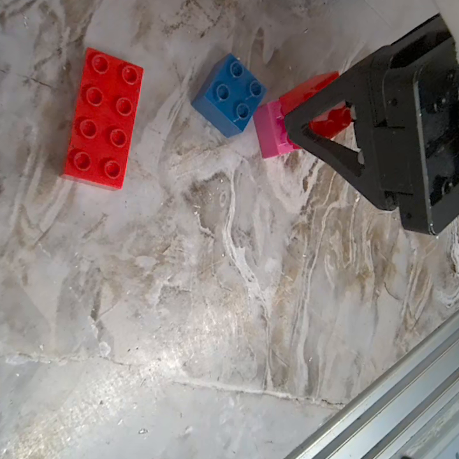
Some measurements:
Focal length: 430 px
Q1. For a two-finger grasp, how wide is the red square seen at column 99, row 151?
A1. 31 millimetres

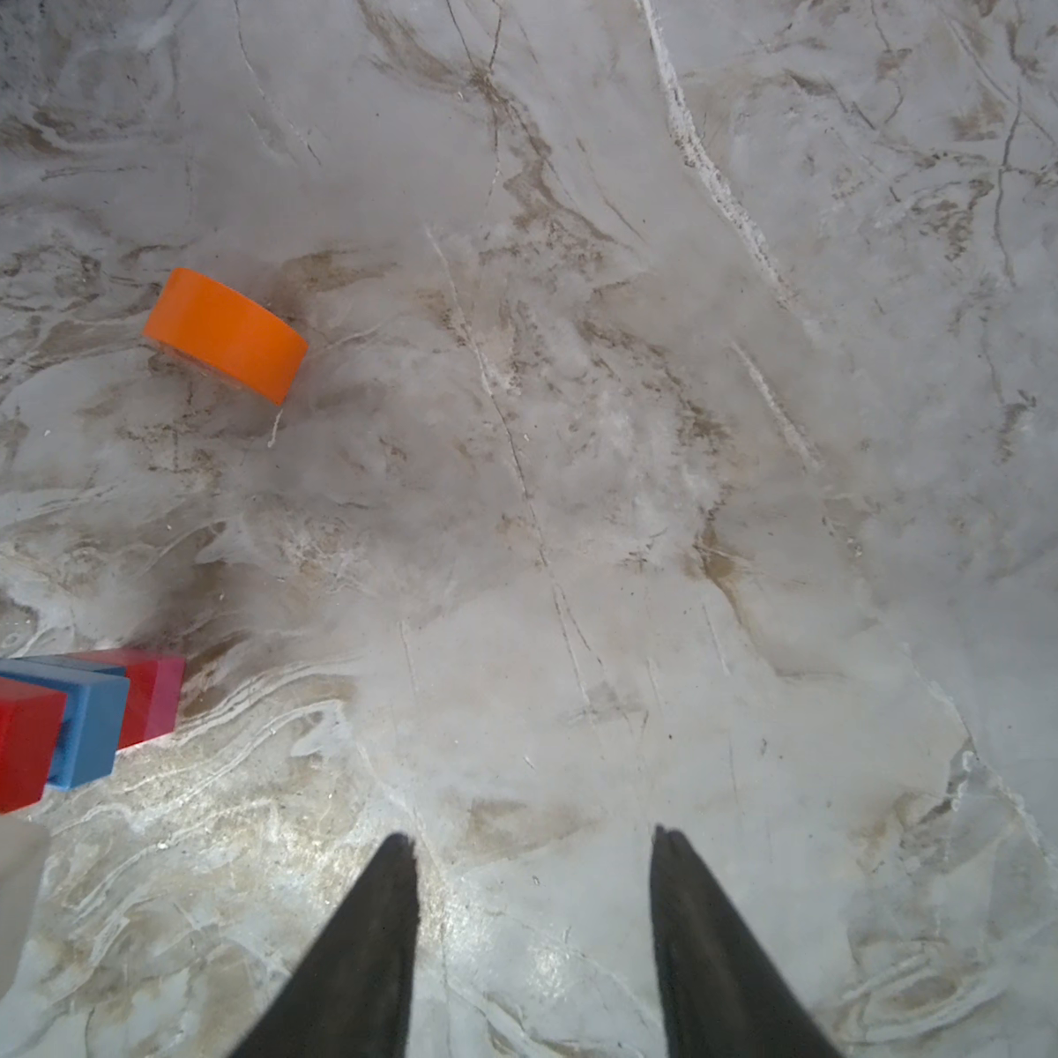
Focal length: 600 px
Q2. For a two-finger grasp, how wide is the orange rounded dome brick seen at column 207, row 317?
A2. 32 millimetres

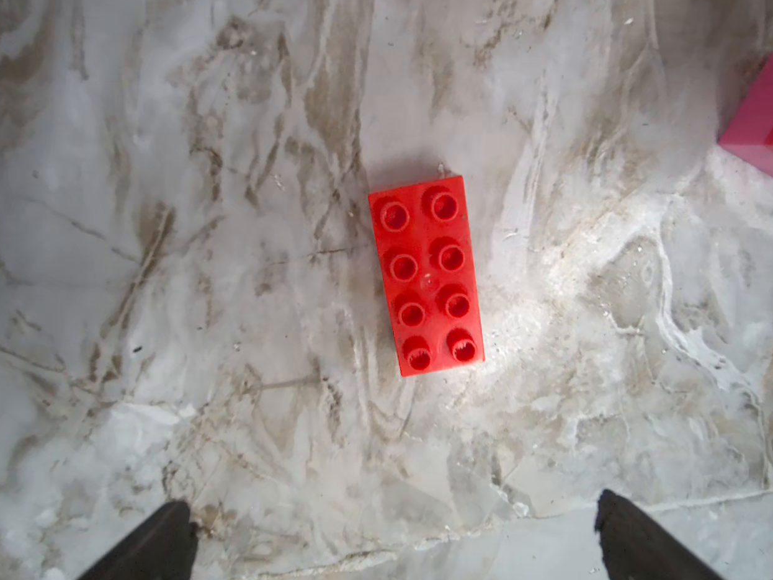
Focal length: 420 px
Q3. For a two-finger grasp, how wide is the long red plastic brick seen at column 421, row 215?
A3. 31 millimetres

